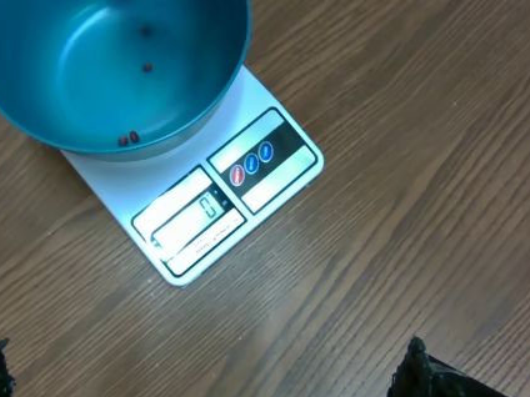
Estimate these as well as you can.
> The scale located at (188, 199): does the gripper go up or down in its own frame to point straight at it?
down
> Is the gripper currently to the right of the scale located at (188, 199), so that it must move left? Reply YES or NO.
YES
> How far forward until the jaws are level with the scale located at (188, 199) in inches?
approx. 8.2 inches
